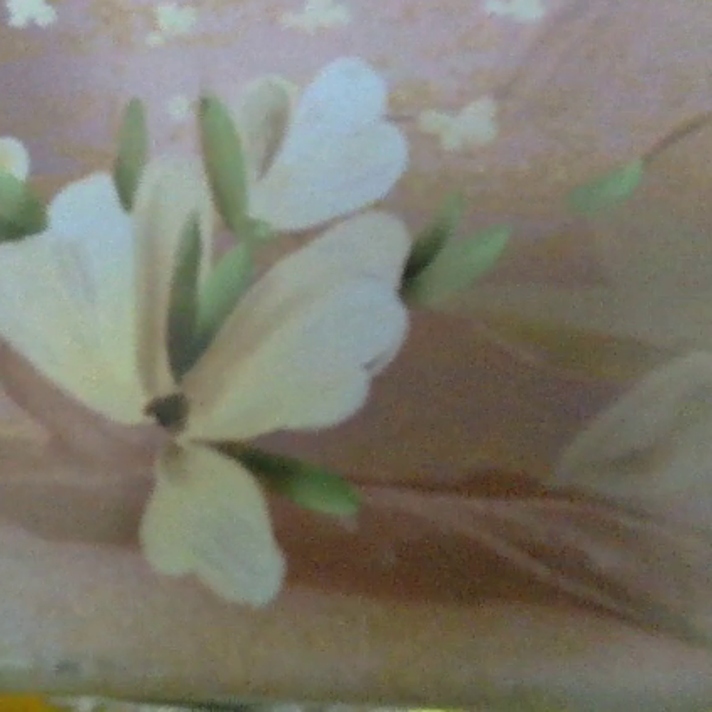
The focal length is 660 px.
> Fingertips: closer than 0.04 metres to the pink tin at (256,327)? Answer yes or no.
No
